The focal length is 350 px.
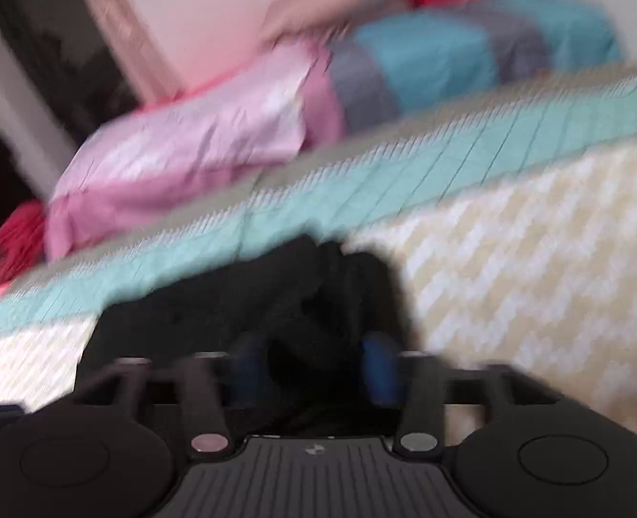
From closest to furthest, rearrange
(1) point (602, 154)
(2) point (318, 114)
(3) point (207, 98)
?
(1) point (602, 154) < (2) point (318, 114) < (3) point (207, 98)

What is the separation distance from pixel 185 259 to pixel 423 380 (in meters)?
0.35

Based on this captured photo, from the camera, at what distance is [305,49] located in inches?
33.37

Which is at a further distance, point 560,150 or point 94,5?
point 94,5

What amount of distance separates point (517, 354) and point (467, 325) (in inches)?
1.49

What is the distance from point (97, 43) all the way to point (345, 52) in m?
1.43

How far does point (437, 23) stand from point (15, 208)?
2358 millimetres

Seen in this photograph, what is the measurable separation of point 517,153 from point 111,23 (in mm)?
1611

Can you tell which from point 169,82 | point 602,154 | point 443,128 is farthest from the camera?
point 169,82

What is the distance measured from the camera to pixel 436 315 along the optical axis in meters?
0.22

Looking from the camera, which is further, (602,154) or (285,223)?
(285,223)

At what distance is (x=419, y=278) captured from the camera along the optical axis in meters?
0.24

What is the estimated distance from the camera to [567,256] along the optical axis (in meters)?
0.19

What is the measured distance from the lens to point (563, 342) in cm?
16.4

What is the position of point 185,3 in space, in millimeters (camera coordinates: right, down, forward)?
(-517, -1002, 1051)

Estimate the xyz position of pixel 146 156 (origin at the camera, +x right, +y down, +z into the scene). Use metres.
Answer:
(-0.472, -0.281, 0.865)

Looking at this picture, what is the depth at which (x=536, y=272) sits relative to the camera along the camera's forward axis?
0.20m

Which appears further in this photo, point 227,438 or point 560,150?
point 560,150

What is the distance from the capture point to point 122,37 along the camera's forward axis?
112.7 centimetres

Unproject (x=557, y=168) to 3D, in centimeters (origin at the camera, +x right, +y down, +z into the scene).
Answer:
(19.7, -7.4, 23.7)

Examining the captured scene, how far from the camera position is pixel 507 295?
0.20 m

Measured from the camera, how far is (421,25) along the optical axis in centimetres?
72.7

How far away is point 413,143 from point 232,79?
0.84 metres
